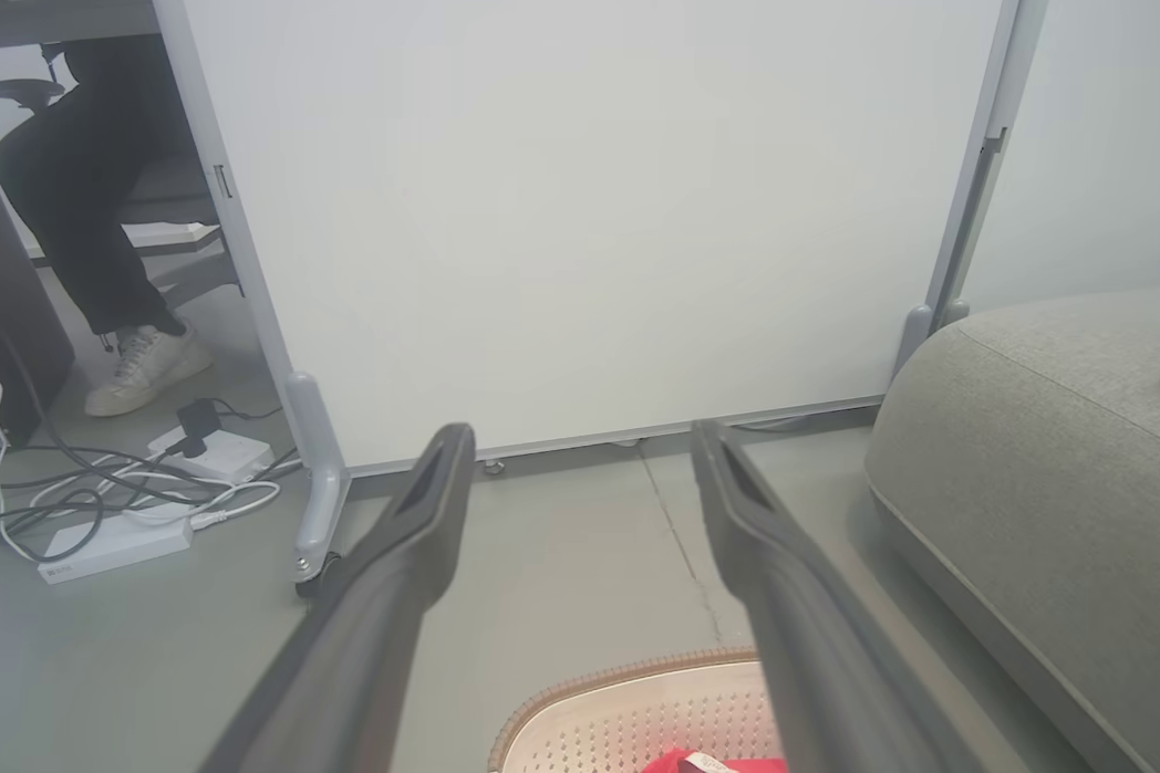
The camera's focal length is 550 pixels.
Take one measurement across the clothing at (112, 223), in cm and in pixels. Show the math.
Physical span ≈ 45.1 cm
Endpoints: (73, 89), (142, 325)
Apparent span = sqrt((142 - 73)^2 + (325 - 89)^2) = 246 px
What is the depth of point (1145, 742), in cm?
36.5
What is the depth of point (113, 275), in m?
1.01
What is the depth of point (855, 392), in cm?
93.3
